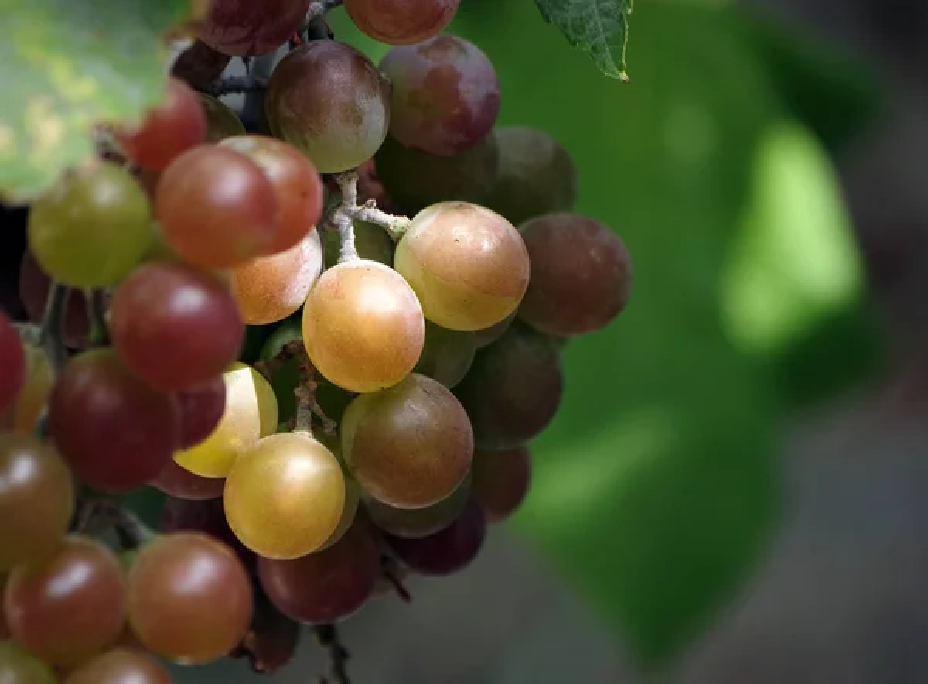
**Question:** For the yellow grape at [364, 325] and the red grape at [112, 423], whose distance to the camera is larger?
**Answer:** The yellow grape

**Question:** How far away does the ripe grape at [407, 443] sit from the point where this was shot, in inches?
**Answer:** Approximately 10.6 inches

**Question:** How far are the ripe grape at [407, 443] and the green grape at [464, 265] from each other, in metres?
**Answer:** Approximately 0.025 metres

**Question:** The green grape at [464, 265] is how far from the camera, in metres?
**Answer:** Approximately 0.270 metres

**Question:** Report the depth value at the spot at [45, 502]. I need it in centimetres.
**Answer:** Approximately 22.1 centimetres

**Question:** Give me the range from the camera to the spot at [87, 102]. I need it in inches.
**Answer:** Approximately 8.6 inches

